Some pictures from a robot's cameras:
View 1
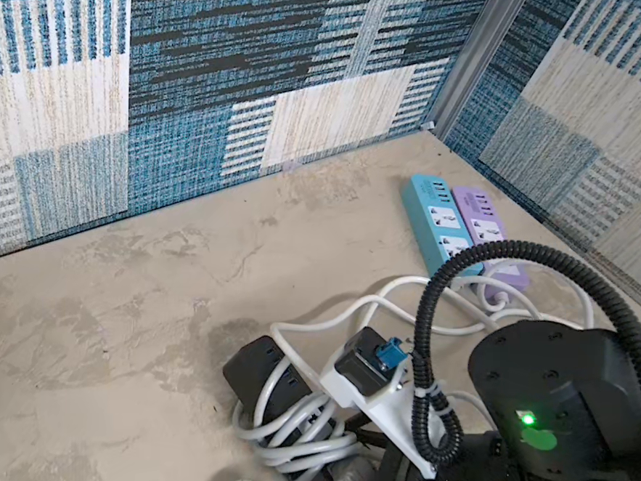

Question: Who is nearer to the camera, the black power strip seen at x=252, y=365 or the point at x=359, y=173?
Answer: The black power strip seen at x=252, y=365

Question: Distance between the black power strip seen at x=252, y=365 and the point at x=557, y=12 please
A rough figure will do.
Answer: 615 millimeters

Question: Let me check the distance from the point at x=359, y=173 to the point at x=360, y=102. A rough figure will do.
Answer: 95 millimeters

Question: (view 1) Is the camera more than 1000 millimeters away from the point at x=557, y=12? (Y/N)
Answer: N

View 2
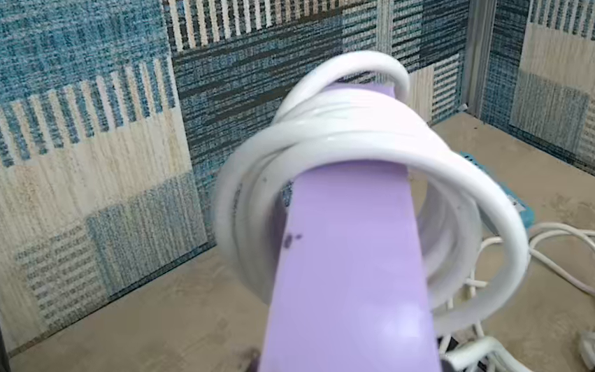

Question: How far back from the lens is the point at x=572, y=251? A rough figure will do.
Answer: 590 millimeters

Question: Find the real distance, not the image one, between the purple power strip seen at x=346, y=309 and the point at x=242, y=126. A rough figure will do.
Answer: 531 millimeters

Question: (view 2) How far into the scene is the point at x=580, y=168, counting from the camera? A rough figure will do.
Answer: 770 millimeters

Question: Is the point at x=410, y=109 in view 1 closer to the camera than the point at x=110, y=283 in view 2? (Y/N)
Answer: N

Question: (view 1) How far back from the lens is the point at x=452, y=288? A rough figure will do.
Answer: 647 millimeters

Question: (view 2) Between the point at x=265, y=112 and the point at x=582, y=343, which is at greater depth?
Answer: The point at x=265, y=112

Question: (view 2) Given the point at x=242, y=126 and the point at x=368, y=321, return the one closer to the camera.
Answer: The point at x=368, y=321

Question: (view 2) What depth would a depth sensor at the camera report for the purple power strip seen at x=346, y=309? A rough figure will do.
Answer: 97 millimeters

